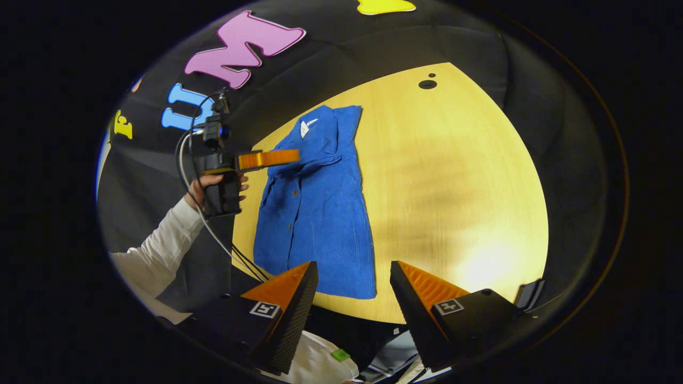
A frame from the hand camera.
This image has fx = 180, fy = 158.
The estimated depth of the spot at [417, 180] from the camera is 12.0 inches.
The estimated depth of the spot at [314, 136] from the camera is 20.6 inches.
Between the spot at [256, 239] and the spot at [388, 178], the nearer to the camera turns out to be the spot at [388, 178].
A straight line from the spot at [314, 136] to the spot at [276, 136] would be 12.9 inches long.
